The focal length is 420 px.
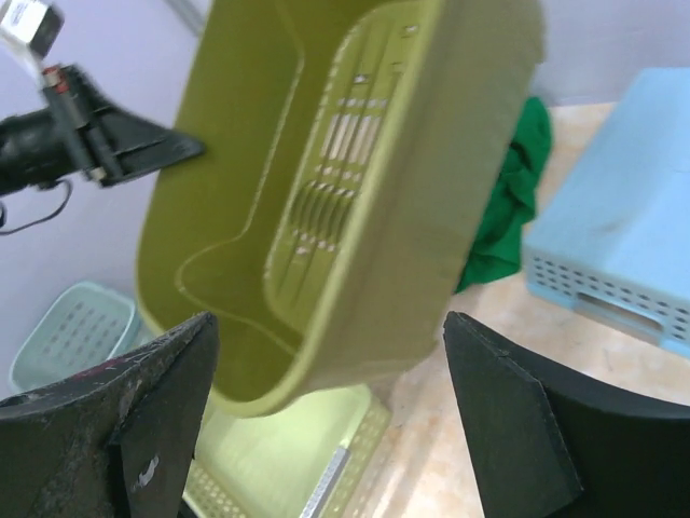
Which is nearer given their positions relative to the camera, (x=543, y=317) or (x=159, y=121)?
(x=543, y=317)

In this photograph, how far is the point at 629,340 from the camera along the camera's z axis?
41.3cm

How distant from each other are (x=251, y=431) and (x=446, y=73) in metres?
0.528

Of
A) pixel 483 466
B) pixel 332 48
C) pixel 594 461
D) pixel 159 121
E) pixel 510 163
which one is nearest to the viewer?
pixel 594 461

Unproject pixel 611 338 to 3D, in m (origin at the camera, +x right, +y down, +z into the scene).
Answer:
(0.269, 0.076, 0.422)

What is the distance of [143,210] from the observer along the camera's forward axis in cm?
83.1

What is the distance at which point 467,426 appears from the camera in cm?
12.5

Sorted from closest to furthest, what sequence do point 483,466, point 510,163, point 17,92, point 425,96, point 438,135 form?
1. point 483,466
2. point 425,96
3. point 438,135
4. point 510,163
5. point 17,92

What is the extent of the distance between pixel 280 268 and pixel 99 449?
1.246 feet

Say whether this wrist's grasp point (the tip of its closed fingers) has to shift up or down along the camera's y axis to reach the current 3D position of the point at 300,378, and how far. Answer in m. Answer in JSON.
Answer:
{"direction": "down", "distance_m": 0.041}

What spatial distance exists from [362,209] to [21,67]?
0.743m

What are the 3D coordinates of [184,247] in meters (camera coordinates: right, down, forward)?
(-0.158, -0.015, 0.416)

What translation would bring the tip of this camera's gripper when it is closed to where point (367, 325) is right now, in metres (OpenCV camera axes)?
(0.016, 0.016, 0.095)

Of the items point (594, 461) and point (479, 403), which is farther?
point (479, 403)

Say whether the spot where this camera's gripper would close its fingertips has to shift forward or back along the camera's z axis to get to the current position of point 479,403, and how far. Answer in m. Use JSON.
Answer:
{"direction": "back", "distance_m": 0.035}

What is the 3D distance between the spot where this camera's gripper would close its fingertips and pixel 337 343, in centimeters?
8.4

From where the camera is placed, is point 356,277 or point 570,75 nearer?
point 356,277

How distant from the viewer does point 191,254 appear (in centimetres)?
42.0

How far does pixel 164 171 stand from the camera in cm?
39.2

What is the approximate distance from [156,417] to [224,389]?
18.3cm

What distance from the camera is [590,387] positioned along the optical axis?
82 mm

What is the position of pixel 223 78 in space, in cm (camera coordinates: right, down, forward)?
(-11.5, -17.4, 39.8)

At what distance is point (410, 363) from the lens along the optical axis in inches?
11.96

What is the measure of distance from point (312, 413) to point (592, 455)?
522mm

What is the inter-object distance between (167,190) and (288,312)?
166mm

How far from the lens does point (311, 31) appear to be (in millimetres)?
419

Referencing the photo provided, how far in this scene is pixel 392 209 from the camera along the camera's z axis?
0.225 metres
